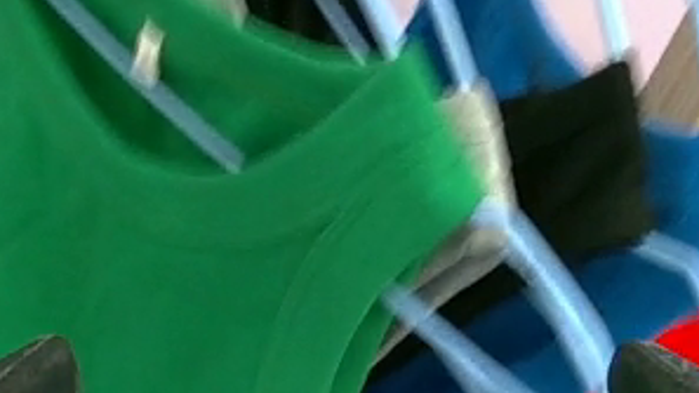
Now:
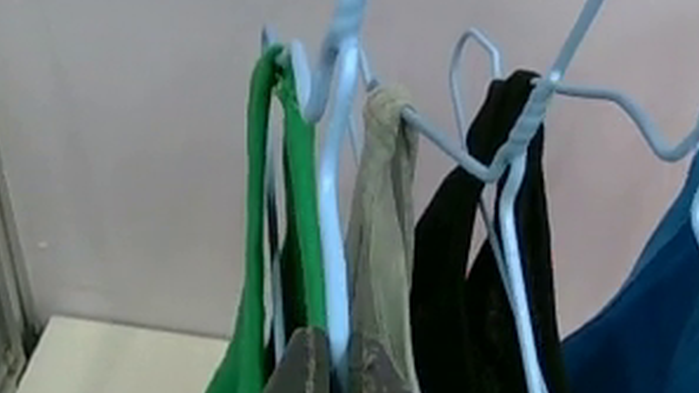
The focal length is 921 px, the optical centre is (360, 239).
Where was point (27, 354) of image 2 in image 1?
out of view
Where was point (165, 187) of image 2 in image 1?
out of view
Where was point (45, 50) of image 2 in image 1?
out of view
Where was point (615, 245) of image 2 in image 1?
hidden
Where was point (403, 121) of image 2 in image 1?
out of view
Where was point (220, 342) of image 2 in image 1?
out of view
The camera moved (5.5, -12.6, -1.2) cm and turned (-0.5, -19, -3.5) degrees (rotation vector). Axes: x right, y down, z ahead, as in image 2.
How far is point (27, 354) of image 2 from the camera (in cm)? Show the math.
Same point in image 1: out of view, so can't triangulate
Estimated depth ≈ 83.8 cm
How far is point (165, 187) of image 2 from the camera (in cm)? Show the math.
Same point in image 1: out of view, so can't triangulate
Estimated depth ≈ 71.5 cm
